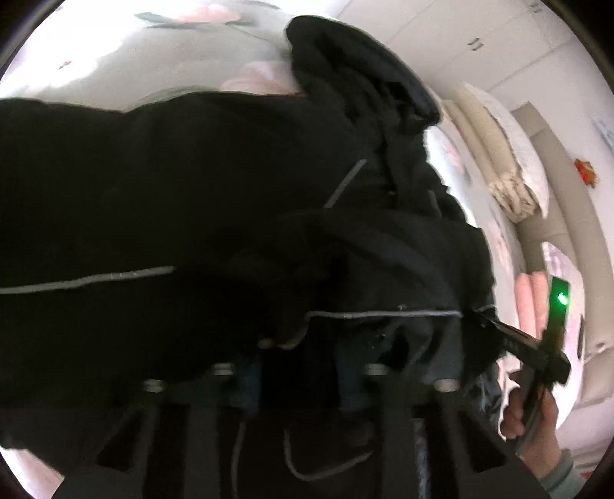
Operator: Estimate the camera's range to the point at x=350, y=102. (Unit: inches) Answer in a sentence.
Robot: Relative to the camera, the point at x=350, y=102 sits at a depth of 8.7 in.
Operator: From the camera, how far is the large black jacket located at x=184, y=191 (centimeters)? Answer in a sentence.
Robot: The estimated depth of the large black jacket located at x=184, y=191 from the camera is 12.6 cm.
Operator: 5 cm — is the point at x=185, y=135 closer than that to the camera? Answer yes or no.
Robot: No
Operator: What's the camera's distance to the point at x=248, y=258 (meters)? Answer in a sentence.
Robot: The point at x=248, y=258 lies at roughly 0.122 m from the camera.
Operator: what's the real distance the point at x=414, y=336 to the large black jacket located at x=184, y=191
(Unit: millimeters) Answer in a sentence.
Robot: Between the point at x=414, y=336 and the large black jacket located at x=184, y=191, the distance is 172 mm.
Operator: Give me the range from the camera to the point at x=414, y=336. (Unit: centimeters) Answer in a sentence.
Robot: Relative to the camera, the point at x=414, y=336 sits at a depth of 13.9 cm.
